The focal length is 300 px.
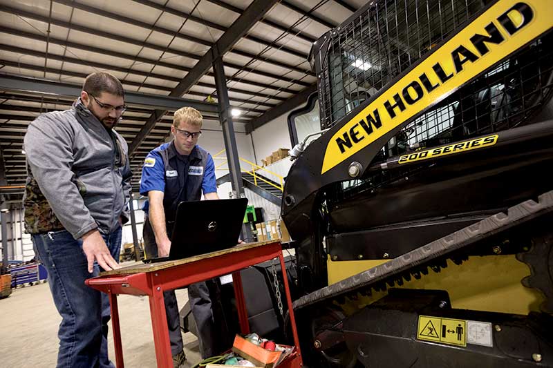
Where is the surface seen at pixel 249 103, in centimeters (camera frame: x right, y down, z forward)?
(-123, -364, 1341)

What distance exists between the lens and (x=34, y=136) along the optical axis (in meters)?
1.50

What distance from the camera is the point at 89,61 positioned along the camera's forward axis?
8406 millimetres

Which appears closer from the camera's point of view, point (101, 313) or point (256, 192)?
point (101, 313)

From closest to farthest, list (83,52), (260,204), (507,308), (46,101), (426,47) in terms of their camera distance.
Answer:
1. (507,308)
2. (426,47)
3. (83,52)
4. (46,101)
5. (260,204)

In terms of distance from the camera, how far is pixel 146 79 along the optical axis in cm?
986

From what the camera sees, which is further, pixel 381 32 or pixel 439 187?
pixel 381 32

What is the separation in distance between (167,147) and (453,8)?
204cm

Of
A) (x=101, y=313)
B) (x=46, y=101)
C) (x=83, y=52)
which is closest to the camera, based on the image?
(x=101, y=313)

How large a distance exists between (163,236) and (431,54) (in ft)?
6.26

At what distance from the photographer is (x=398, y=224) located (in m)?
1.44

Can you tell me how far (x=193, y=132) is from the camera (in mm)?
2232

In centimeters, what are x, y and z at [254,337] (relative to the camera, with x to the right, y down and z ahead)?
(-13, 91, 177)

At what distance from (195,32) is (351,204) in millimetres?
8245

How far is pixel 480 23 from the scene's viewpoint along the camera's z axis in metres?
1.15

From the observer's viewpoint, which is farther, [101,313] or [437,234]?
[101,313]

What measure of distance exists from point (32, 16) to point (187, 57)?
12.2ft

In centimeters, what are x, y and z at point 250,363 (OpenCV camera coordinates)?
(-14, 96, 159)

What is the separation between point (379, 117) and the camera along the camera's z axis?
1.41 metres

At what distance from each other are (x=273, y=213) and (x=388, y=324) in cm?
1132

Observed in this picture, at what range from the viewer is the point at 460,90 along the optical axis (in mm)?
1309

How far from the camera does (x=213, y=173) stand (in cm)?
268

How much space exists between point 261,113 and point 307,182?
1357cm
